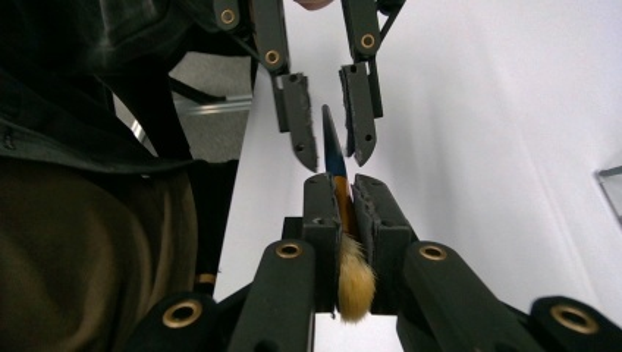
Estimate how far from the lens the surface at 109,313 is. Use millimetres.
roughly 302 mm
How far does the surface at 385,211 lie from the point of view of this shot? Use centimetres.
roughly 8.5 cm
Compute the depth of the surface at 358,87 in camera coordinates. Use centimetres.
roughly 12.9 cm
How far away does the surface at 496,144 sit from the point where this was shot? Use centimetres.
roughly 27.1 cm
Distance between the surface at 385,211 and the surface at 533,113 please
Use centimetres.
roughly 27.4 cm
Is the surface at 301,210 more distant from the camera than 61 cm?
no
